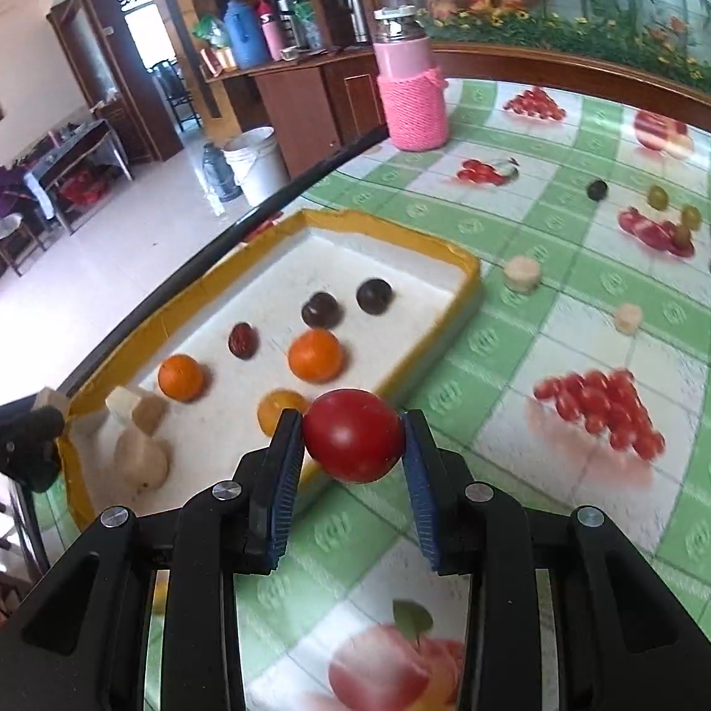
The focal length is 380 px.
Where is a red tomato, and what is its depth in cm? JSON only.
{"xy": [352, 435], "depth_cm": 10.3}
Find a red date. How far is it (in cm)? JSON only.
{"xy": [242, 337], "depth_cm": 27.1}
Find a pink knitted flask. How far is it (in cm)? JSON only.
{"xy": [412, 96], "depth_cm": 37.2}
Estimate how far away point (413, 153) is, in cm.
43.5
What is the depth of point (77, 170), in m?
3.01
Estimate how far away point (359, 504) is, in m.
0.19
